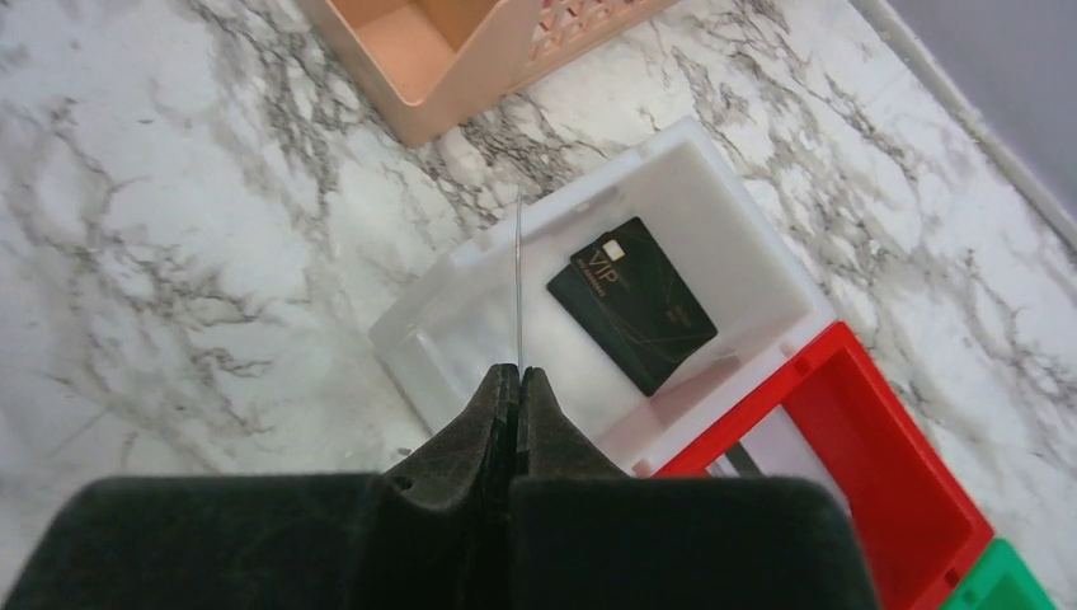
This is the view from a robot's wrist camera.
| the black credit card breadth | 8.5 centimeters |
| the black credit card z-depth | 31.7 centimeters |
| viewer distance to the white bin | 29.3 centimeters |
